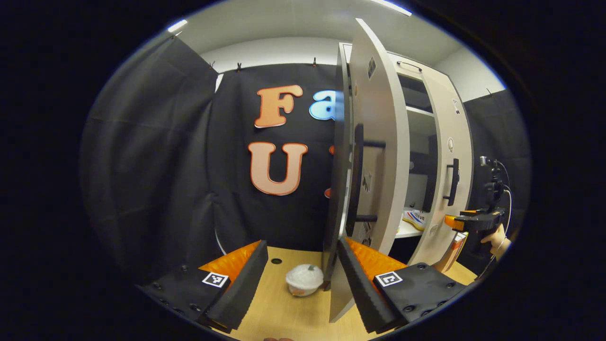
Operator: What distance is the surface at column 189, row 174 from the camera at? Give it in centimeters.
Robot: Roughly 62cm from the viewpoint.
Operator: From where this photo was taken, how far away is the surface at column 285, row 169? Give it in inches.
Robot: 32in or so.
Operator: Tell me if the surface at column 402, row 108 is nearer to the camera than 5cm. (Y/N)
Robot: N
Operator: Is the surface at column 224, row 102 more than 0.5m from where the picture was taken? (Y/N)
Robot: Y
